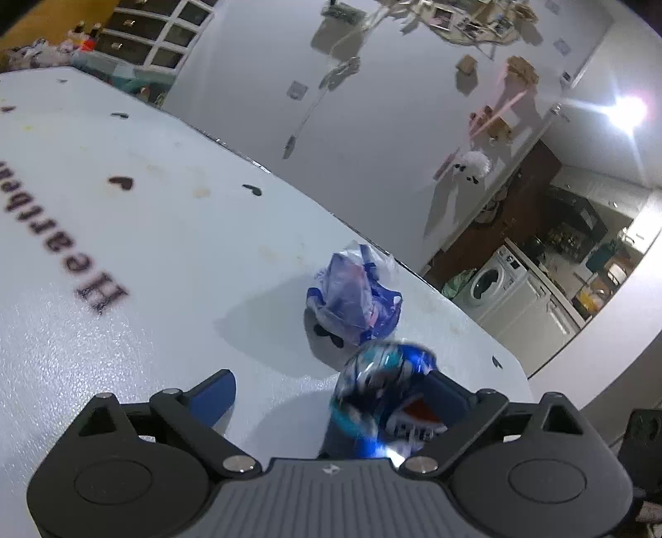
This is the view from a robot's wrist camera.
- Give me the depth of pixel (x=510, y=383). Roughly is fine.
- About 39 cm.
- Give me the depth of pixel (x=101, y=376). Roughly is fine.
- About 12 cm.
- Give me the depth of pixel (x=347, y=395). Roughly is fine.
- About 15 cm.
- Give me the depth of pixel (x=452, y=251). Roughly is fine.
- About 297 cm.
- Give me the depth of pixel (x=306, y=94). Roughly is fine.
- About 80 cm.
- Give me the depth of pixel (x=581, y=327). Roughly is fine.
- About 130 cm.
